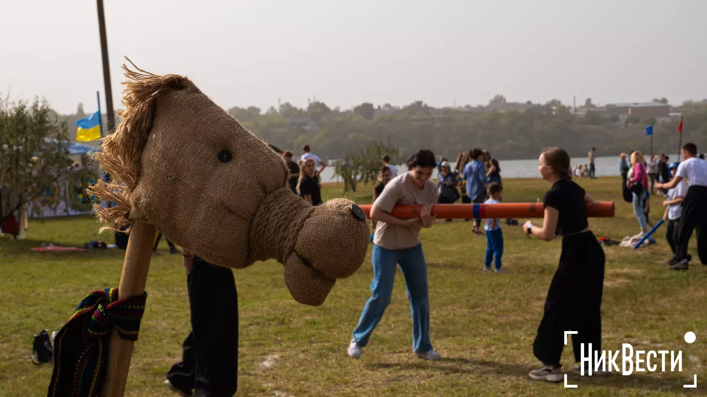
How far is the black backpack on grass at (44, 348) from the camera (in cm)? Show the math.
Edge pixels: (42, 330), (42, 363)
True size ≈ 32.1 cm
Size in pixels = 363 − 330 = 33 px
Focal length ≈ 710 px
Distance = focal length × true size / size in pixels = 710 × 32.1 / 33 = 690.6 cm
